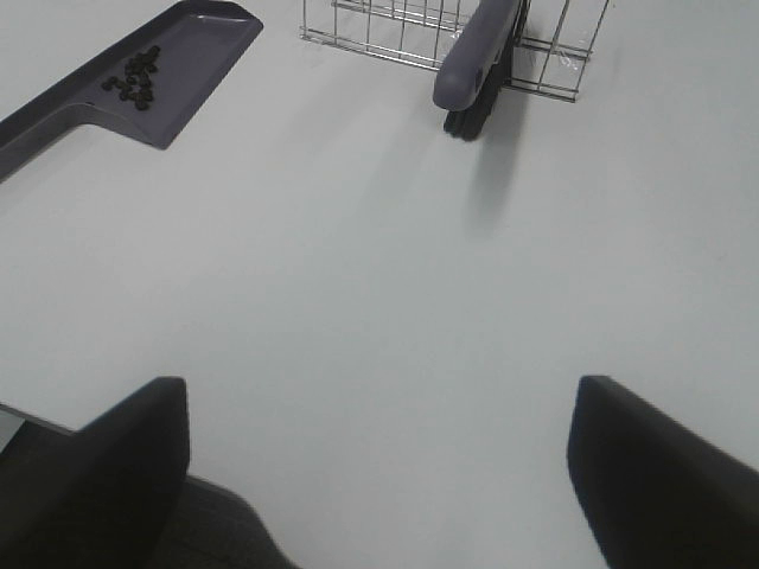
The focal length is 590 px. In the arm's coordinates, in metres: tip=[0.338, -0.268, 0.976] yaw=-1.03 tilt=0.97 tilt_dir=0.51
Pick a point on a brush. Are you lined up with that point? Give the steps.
Brush: pixel (479, 52)
Where the gripper would land if lowered straight down: below the picture
Gap right in the picture ≈ 0.081 m
Gap up in the picture ≈ 0.316 m
Picture right, in the arm's axes = (cos(yaw), sin(yaw)) = (cos(-1.03), sin(-1.03)) = (0.515, -0.857)
Picture up, in the arm's axes = (-sin(yaw), cos(yaw)) = (0.857, 0.515)
Move = gap right × picture right + gap up × picture up = 0.081 × (0.515, -0.857) + 0.316 × (0.857, 0.515) = (0.313, 0.093) m
Target = tip + move = (0.338, -0.268) + (0.313, 0.093) = (0.651, -0.175) m
Distance to move = √(0.313² + 0.093²) = 0.327 m
Lined up (within 0.02 m)? 0.327 ≥ 0.02, so no
